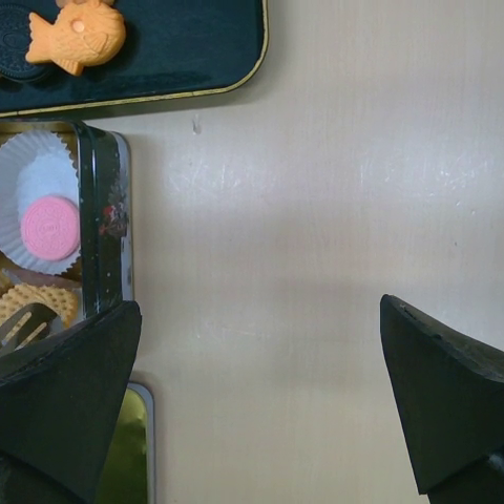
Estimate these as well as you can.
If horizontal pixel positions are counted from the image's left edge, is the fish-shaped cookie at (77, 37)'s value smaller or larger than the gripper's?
smaller

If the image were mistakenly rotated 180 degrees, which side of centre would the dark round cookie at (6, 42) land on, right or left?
right

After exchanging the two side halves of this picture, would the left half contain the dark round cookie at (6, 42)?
no

